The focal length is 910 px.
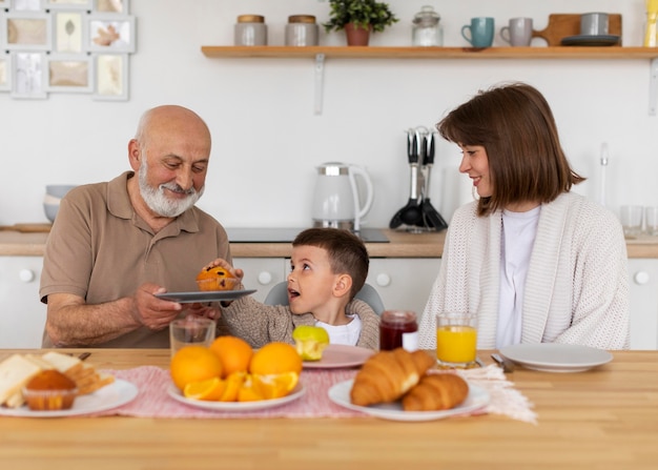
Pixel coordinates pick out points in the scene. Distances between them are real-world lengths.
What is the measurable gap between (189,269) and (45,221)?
4.91 ft

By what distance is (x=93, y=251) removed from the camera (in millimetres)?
2295

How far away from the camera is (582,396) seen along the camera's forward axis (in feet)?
4.99

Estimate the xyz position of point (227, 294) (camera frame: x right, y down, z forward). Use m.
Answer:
(-0.20, 0.12, 1.76)

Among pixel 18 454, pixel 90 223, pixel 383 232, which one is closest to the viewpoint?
pixel 18 454

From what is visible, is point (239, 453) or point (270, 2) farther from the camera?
point (270, 2)

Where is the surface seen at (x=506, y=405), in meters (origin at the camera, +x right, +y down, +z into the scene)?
(0.28, 0.27, 1.44)

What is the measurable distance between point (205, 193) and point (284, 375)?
2344 mm

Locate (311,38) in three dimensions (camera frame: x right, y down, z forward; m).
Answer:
(-0.07, -0.76, 3.51)

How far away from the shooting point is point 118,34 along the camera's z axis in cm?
360

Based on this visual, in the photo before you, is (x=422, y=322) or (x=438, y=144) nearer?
(x=422, y=322)

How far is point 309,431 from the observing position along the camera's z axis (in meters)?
1.32

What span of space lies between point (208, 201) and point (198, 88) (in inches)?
17.9

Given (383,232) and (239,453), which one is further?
(383,232)

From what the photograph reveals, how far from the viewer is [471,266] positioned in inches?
97.1

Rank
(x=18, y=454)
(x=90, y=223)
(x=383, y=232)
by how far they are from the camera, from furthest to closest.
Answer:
1. (x=383, y=232)
2. (x=90, y=223)
3. (x=18, y=454)

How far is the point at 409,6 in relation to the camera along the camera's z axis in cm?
364

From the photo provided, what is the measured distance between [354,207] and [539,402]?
206 centimetres

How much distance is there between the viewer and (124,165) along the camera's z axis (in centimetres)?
365

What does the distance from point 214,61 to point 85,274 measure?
1.61 metres

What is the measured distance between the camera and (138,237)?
7.70ft

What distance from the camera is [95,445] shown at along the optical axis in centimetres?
124

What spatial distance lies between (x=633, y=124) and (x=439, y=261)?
116 cm
